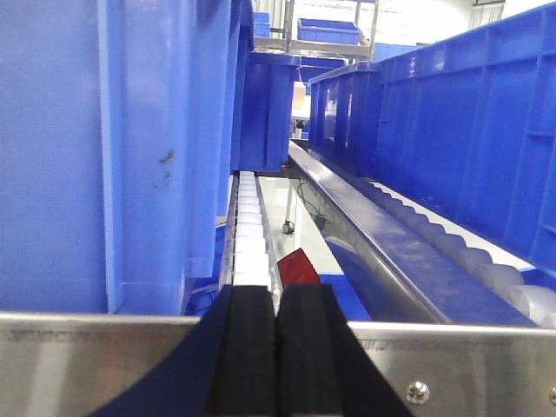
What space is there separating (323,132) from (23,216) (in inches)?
25.21

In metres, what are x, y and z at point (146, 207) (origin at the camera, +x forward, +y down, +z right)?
(0.189, 0.008, -0.053)

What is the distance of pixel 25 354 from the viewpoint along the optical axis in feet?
0.485

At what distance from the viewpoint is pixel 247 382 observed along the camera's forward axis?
0.073m

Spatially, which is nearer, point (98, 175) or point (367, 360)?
point (367, 360)

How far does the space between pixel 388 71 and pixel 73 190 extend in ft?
1.664

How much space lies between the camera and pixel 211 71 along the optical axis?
0.726ft

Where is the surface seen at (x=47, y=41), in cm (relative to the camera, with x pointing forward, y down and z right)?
(16.6, -5.7, -8.5)

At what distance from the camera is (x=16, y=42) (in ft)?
0.554

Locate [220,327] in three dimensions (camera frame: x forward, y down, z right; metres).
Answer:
(0.087, 0.028, -0.010)

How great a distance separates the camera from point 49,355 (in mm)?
141

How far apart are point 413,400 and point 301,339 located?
0.344 ft

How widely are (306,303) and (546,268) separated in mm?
233

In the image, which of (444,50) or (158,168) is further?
(444,50)

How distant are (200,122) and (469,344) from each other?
157 mm

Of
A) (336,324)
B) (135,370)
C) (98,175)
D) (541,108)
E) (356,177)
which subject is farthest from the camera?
(356,177)

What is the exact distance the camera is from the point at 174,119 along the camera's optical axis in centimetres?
18.7

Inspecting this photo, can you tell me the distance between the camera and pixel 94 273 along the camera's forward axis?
194 mm

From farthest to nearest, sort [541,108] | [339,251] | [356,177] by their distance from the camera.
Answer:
[356,177]
[339,251]
[541,108]

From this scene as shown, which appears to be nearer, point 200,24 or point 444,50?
point 200,24

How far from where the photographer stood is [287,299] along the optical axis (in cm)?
9.8

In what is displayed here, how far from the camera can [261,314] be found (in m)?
0.093

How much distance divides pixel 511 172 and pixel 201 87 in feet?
0.785
